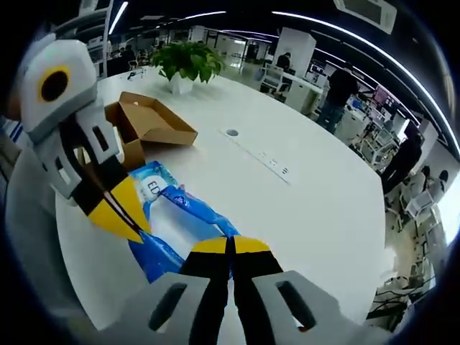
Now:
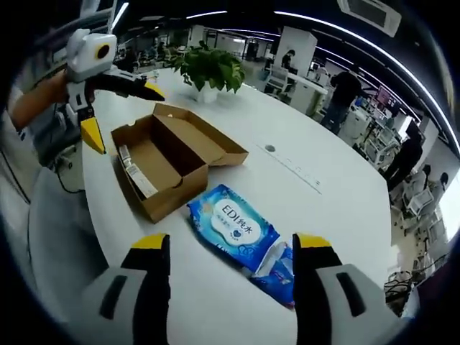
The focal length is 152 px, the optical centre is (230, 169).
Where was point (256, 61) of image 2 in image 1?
[256, 63]
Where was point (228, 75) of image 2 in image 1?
[199, 65]
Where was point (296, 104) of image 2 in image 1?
[290, 103]
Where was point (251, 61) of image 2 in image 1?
[251, 63]
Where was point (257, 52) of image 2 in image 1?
[257, 53]
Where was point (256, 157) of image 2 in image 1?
[212, 141]
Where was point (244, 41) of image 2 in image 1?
[245, 42]
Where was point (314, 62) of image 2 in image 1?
[313, 65]
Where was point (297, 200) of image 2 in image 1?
[251, 187]
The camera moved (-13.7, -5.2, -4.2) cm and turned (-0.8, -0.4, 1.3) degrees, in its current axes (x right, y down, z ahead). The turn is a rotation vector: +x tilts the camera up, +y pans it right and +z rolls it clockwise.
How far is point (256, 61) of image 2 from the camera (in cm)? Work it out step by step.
Same point in image 1: (256, 63)
Lens distortion: too large to triangulate
Depth by eye ≈ 476.7 cm
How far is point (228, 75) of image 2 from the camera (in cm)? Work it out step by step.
Same point in image 1: (199, 65)
Lens distortion: too large to triangulate
Depth by eye ≈ 58.0 cm
